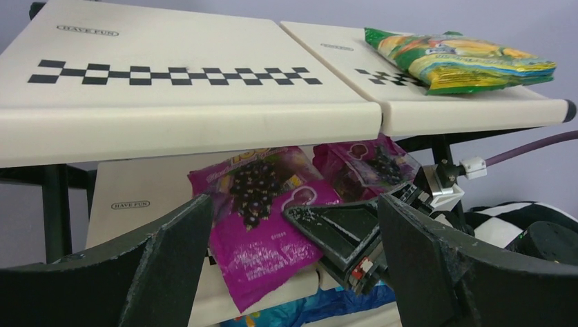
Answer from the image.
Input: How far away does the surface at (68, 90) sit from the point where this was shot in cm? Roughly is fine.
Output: 16
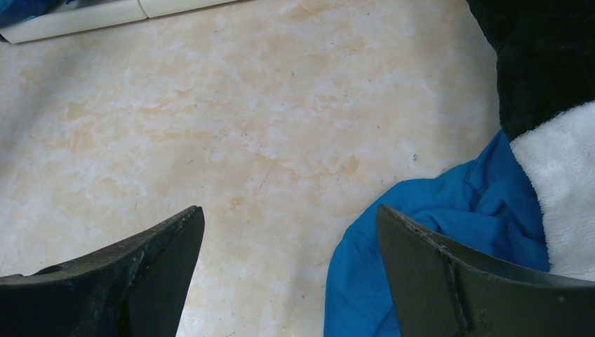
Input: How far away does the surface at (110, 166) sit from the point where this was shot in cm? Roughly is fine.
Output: 34
